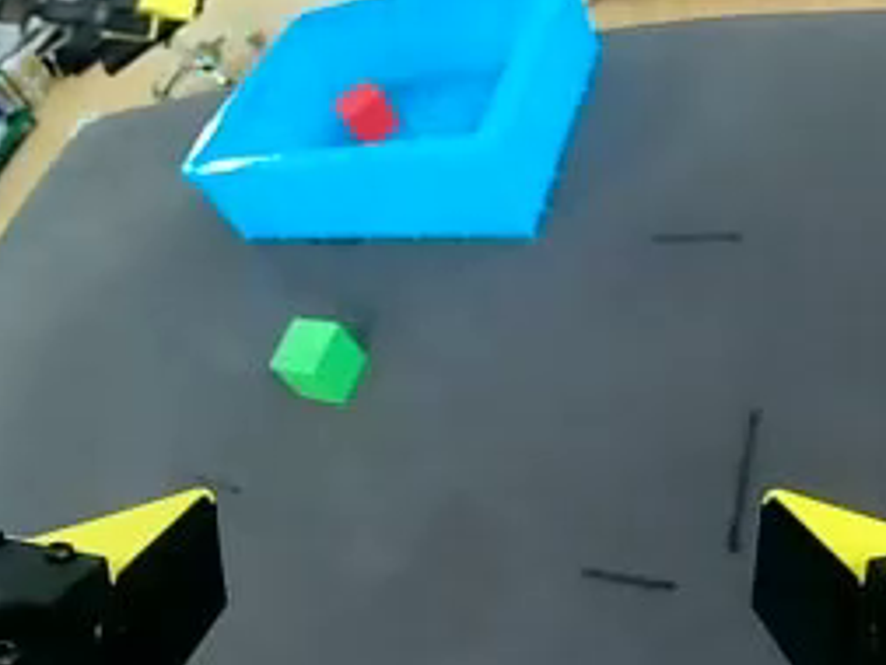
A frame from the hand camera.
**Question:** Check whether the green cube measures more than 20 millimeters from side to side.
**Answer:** yes

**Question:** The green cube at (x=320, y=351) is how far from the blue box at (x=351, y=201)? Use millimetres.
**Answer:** 92 millimeters

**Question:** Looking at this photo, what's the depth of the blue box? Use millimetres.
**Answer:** 401 millimeters

